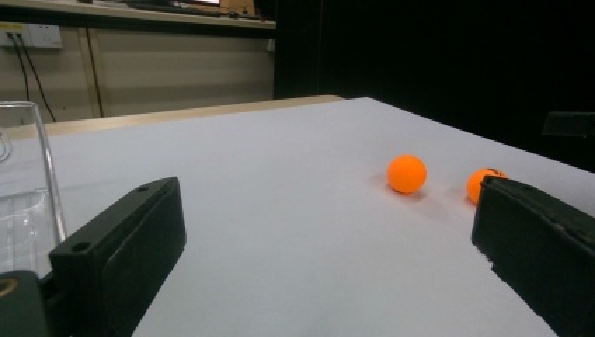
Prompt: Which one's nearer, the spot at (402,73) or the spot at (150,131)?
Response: That would be the spot at (150,131).

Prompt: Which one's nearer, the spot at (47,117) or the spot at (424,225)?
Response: That would be the spot at (424,225).

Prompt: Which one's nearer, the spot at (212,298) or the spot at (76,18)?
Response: That would be the spot at (212,298).

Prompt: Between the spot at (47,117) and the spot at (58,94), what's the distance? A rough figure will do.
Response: Just about 10 cm.

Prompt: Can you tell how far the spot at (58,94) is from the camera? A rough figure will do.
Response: Maybe 121 cm.

